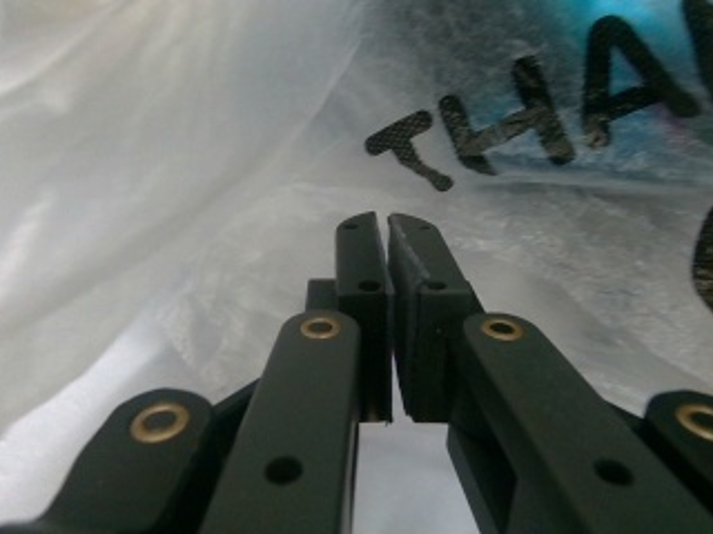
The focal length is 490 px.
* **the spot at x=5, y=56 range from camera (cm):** 24
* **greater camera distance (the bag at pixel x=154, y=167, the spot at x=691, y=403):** bag at pixel x=154, y=167
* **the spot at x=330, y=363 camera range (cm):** 7
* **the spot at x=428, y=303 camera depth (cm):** 8
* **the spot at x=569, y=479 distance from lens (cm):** 5
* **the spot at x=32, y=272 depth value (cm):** 18
